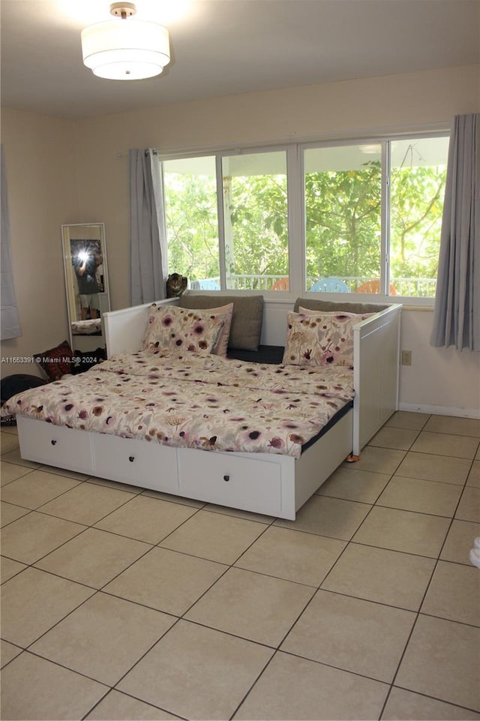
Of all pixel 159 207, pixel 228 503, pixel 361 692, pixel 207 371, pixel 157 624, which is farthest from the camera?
pixel 159 207

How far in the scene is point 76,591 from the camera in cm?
232

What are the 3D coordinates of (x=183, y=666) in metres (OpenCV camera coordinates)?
(-0.18, 0.96, 1.91)

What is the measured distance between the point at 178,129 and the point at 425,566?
3.64m

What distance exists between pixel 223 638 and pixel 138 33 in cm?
245

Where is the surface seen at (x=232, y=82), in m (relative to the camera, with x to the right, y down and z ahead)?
(-0.05, -1.84, 4.04)

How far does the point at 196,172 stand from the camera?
190 inches

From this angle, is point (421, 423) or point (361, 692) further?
point (421, 423)

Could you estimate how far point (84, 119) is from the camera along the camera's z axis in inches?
200

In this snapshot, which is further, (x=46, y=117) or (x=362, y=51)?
(x=46, y=117)

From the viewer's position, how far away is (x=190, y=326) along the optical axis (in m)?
4.28

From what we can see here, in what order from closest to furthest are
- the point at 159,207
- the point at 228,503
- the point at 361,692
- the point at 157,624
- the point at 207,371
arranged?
the point at 361,692
the point at 157,624
the point at 228,503
the point at 207,371
the point at 159,207

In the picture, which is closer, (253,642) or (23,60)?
(253,642)

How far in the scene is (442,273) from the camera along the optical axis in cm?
393

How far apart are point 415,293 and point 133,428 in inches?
89.6

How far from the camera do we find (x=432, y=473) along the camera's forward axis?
328 cm

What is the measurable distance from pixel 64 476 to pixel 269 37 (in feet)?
8.48

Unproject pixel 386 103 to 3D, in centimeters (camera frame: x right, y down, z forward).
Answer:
(96, -168, 399)

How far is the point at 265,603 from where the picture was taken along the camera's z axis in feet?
7.25

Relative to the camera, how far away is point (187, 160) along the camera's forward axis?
4.83m

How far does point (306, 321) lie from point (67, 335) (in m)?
2.38

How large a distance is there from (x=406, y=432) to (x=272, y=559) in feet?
5.73

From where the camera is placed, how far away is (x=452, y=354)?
4152 mm
